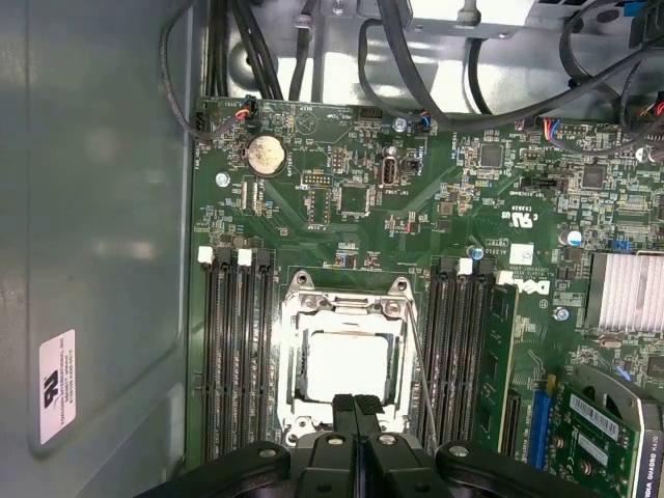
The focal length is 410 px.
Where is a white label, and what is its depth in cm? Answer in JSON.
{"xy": [56, 352], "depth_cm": 12.3}
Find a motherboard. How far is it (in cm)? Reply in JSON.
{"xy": [377, 254], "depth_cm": 23.3}
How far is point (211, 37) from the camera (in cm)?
23.4
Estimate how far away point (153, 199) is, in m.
0.186
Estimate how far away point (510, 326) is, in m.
0.205
